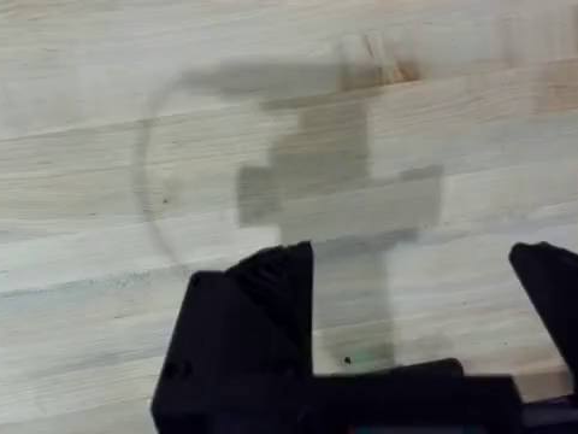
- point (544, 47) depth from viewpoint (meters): 0.393
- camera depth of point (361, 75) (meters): 0.396
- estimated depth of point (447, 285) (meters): 0.441
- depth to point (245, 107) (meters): 0.401
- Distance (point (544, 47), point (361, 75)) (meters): 0.172
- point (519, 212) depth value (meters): 0.426
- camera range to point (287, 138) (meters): 0.407
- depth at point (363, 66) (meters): 0.395
